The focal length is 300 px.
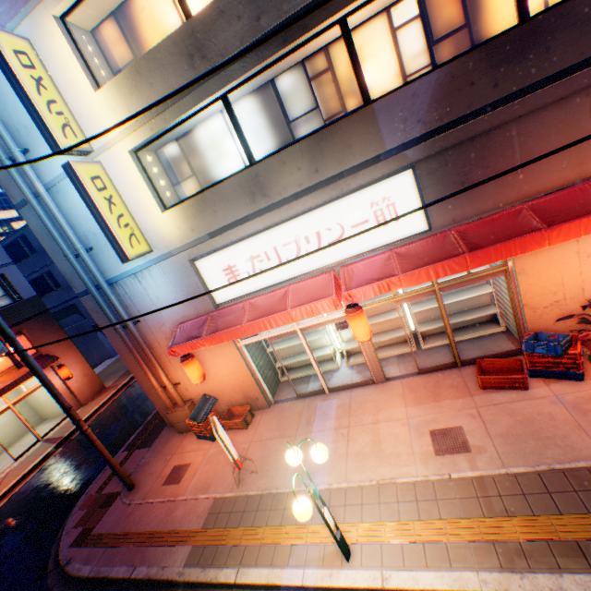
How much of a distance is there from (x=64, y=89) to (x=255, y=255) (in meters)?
5.99

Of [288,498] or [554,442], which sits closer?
[554,442]

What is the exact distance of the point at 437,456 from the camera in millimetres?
6004

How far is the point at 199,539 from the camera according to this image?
6.52 metres

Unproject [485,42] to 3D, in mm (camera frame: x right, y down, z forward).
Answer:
(3454, -4597, 5379)

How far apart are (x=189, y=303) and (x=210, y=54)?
6061mm

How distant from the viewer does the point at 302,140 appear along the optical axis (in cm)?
647

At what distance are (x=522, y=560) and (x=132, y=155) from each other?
10846mm

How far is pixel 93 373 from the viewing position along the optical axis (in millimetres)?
18250

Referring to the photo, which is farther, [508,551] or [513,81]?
[513,81]

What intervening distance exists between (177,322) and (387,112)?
25.7ft

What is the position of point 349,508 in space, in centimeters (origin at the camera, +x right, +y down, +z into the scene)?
(106, 417, 579)

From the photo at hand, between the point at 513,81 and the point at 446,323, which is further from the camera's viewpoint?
the point at 446,323

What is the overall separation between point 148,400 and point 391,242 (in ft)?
46.1

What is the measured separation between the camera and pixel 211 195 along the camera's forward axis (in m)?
7.37

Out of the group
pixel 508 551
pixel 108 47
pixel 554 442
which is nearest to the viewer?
pixel 508 551

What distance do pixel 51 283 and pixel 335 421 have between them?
2600cm

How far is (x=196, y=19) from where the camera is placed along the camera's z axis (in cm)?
600

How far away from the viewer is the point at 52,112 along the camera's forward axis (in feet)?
22.2

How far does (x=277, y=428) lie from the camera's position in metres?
8.71

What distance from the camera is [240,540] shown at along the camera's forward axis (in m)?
6.11

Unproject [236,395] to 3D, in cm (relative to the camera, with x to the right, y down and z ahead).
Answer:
(-196, 336, 990)

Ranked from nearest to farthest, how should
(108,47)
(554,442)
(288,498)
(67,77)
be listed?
(554,442) < (288,498) < (67,77) < (108,47)
